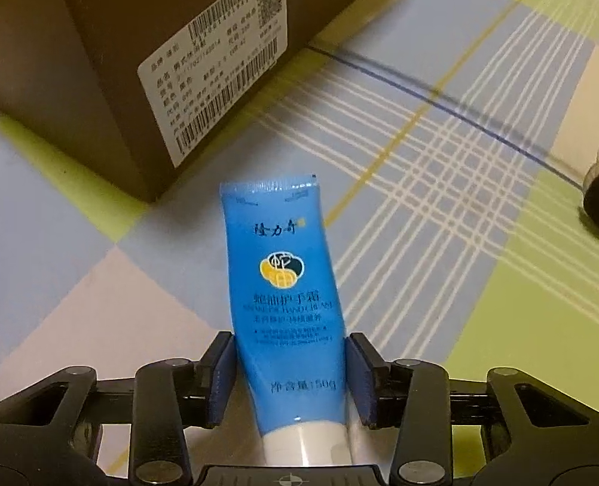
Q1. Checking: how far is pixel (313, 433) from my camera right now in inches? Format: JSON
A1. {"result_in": 4.7}

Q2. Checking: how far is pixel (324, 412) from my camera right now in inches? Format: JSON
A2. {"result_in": 4.8}

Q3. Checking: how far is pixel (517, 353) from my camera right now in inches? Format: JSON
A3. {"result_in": 6.7}

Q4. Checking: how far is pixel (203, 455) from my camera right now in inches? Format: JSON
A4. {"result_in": 5.8}

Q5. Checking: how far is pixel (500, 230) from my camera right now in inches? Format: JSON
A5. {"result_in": 7.9}

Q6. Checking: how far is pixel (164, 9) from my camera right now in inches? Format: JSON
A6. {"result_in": 5.6}

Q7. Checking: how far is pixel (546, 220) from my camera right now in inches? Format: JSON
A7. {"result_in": 8.0}

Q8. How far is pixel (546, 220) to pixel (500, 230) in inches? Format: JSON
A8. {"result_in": 1.2}

